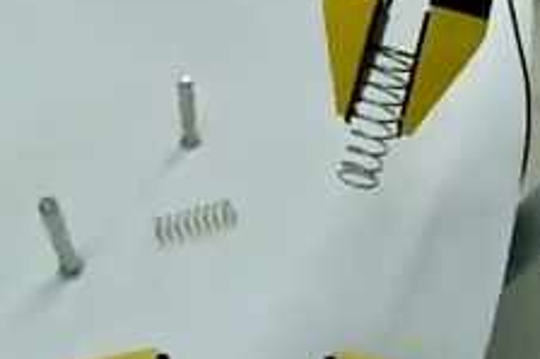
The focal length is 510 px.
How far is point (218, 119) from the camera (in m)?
0.413
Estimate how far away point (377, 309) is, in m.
0.272
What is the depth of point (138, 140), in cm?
38.9
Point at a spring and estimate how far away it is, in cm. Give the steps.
Location: (215, 215)
Opposite edges: (155, 233), (234, 211)
Size in the image = sqrt((234 - 155)^2 + (233 - 211)^2) = 82 px
Real size: about 5.3 cm
Depth = focal length * real size / size in the image = 510 * 5.3 / 82 = 33.0 cm
